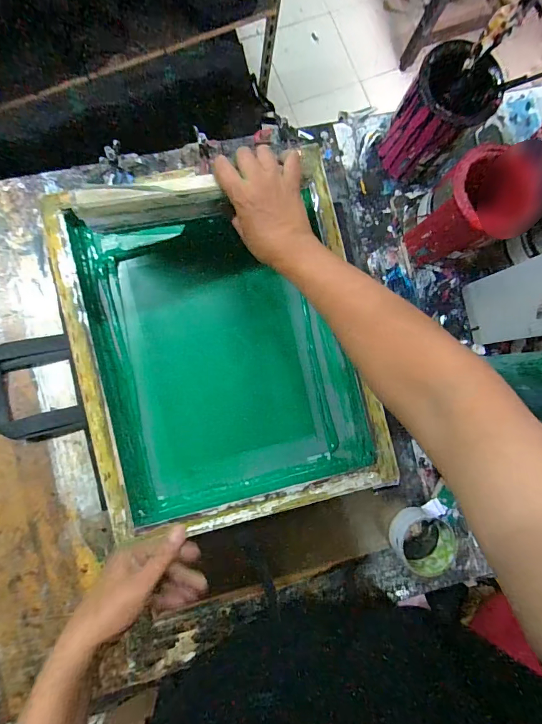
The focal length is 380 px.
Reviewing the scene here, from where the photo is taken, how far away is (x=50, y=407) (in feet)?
1.801

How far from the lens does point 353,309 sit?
36.9 cm

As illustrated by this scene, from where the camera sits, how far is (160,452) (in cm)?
55.6

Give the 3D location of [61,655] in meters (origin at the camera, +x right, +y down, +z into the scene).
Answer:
(-0.182, 0.255, 0.328)

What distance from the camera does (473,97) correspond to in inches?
19.50

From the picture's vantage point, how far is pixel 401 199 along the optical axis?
59.7 centimetres

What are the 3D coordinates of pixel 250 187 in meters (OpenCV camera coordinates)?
(-0.022, -0.190, 0.413)

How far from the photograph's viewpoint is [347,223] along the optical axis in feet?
1.961

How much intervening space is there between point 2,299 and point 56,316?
8.2 centimetres

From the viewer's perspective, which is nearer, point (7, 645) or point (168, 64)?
point (7, 645)

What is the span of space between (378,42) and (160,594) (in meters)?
1.991

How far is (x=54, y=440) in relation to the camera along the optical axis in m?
0.545

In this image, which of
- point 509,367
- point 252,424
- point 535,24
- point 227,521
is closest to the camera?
point 509,367

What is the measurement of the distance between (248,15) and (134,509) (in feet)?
3.992

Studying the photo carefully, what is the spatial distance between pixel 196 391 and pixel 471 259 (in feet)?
1.528

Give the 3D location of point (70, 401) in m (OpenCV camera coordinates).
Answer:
(-0.293, 0.058, 0.552)

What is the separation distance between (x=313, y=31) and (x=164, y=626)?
198.8 cm

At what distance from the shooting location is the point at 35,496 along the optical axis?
0.542 meters

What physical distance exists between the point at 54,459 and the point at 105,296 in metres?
0.247

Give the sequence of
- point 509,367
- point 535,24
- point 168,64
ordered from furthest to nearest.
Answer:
point 535,24
point 168,64
point 509,367

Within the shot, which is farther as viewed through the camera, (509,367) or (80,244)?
(80,244)

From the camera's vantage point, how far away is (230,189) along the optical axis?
1.366 ft

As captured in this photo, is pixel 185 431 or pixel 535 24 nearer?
pixel 185 431
